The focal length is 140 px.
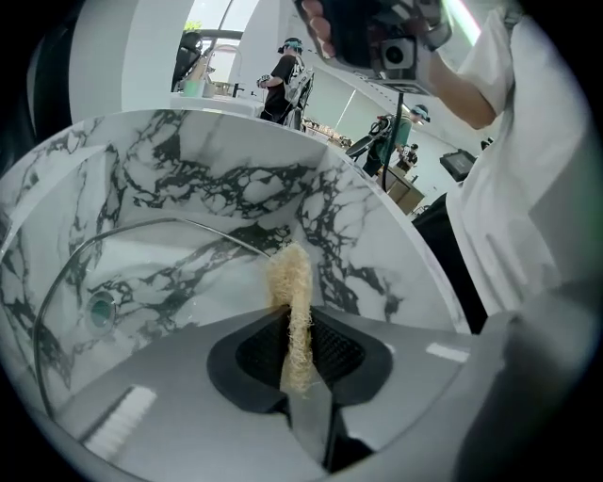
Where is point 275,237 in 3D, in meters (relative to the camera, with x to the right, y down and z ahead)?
(-0.040, -0.003, 0.252)

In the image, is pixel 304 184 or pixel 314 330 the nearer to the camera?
pixel 314 330

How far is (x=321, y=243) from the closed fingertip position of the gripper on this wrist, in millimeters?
72

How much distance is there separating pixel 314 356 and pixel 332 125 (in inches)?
198.41

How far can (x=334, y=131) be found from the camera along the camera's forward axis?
357.5 centimetres

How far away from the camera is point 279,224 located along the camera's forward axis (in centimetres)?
27.1

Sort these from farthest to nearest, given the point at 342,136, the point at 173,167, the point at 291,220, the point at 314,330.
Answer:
1. the point at 342,136
2. the point at 291,220
3. the point at 173,167
4. the point at 314,330

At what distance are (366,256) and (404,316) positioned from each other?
0.155 ft

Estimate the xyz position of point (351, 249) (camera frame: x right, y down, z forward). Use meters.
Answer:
(0.045, 0.009, 0.113)

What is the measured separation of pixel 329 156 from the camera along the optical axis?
6.52 inches

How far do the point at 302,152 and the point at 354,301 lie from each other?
18.8 centimetres

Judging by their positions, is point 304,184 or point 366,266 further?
point 304,184

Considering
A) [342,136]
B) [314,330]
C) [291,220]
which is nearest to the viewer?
[314,330]

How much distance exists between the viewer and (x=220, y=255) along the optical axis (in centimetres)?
19.3

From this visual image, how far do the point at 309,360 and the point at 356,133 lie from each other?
198.33 inches

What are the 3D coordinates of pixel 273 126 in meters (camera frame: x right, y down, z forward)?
(-0.030, -0.137, 0.145)

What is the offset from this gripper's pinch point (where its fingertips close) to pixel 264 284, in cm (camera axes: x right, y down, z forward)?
(-5.5, 1.0, 7.9)

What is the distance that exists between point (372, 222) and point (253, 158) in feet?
0.556

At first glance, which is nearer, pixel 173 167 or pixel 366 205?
pixel 366 205

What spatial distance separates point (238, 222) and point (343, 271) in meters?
0.200

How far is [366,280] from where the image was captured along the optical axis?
0.094 meters

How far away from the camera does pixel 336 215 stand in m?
0.140

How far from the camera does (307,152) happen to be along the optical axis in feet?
0.585

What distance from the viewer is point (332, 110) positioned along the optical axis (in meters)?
3.249

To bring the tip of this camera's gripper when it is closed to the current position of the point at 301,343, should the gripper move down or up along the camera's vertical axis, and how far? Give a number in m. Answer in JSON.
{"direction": "down", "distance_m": 0.027}

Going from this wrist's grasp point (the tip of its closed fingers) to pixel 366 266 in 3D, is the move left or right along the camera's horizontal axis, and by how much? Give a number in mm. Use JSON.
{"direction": "right", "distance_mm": 42}

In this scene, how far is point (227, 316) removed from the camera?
14.6cm
